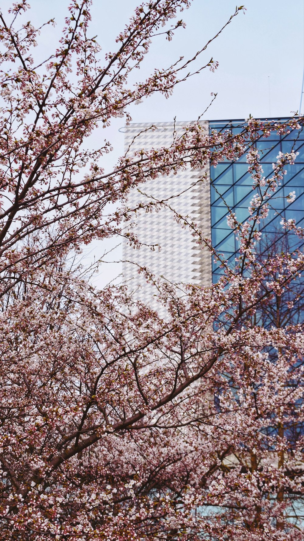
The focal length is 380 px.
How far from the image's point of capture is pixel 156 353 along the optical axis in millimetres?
4711

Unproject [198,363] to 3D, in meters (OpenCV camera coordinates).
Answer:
(0.64, 1.30, 5.38)

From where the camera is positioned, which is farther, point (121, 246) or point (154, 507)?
point (121, 246)

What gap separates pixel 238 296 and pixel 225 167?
17372 millimetres

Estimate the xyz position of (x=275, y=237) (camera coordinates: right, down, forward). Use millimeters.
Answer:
(3535, -931, 11008)

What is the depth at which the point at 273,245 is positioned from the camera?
10328mm

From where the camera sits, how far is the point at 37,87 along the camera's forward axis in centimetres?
243

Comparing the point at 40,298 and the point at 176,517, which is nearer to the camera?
the point at 176,517

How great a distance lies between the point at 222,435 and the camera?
5.12 m

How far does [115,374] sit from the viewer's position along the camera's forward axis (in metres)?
4.68

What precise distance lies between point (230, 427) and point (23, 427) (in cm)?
278

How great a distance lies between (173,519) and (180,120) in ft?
72.6

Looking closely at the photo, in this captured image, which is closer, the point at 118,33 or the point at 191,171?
the point at 118,33

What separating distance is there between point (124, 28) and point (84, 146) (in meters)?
0.92

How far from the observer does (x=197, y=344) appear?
4.73m

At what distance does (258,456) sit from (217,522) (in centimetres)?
206

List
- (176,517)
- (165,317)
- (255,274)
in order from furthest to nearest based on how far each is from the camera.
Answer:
(165,317) → (255,274) → (176,517)

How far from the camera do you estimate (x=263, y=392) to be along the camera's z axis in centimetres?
582

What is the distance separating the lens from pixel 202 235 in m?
4.50

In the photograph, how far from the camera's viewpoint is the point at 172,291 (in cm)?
479

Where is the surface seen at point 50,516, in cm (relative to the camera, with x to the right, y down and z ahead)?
(-75, 181, 283)

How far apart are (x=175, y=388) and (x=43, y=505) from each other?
1406 millimetres

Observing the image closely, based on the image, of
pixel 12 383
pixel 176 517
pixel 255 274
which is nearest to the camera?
pixel 176 517
